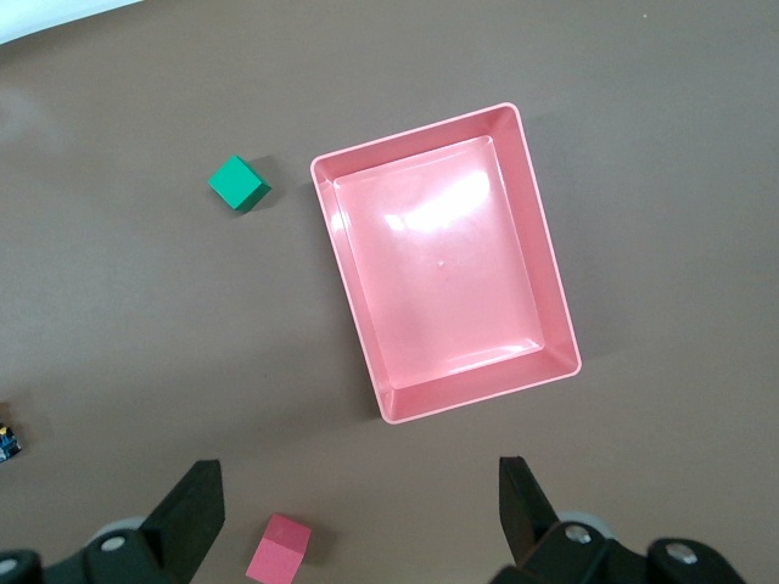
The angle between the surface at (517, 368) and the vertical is 7°.
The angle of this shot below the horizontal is 84°.
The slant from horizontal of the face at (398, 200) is 1°.
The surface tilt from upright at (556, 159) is 90°.
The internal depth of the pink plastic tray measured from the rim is 8.9cm.
